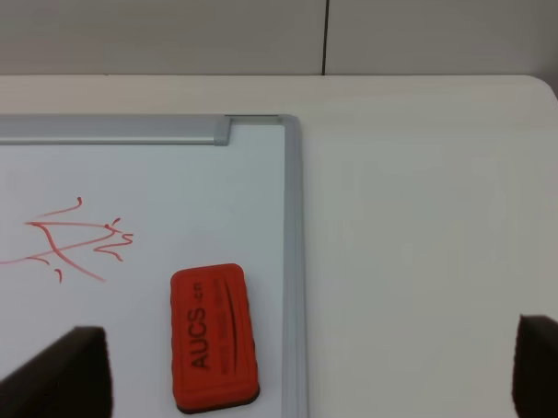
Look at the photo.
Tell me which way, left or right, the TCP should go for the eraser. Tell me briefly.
Hmm, left.
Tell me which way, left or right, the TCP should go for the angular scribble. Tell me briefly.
Hmm, left.
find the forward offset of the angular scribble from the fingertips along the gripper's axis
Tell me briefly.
32.2 cm forward.
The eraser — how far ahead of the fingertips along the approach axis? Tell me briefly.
Something like 21.9 cm.
